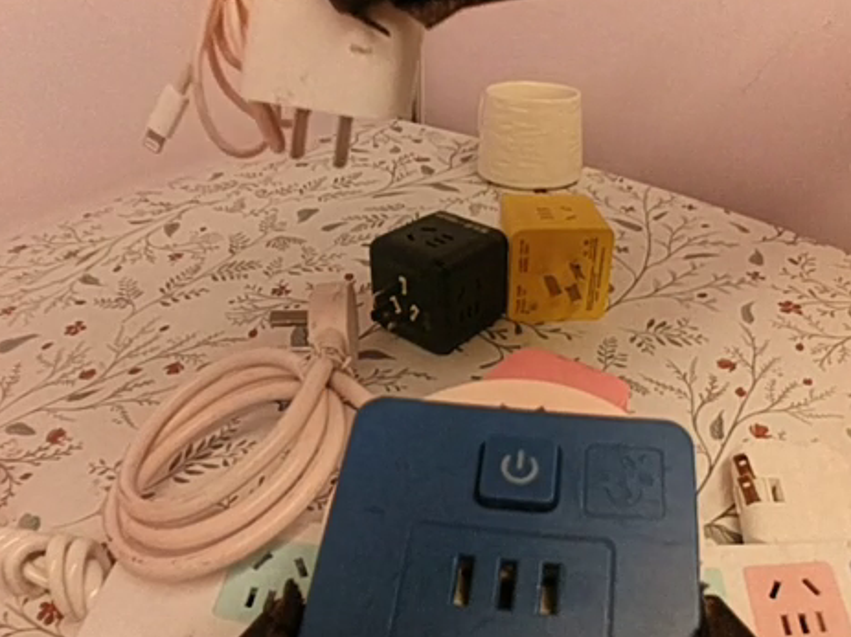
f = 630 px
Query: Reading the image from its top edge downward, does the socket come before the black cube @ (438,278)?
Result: no
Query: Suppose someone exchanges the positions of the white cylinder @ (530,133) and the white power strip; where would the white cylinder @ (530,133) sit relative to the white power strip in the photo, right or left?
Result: right
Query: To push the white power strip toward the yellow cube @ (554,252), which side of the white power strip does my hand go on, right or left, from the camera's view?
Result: right
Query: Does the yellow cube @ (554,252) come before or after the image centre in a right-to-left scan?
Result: before
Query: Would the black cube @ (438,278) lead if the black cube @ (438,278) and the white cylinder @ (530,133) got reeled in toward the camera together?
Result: yes
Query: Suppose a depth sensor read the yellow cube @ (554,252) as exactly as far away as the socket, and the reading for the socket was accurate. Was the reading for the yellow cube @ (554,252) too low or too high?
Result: too low
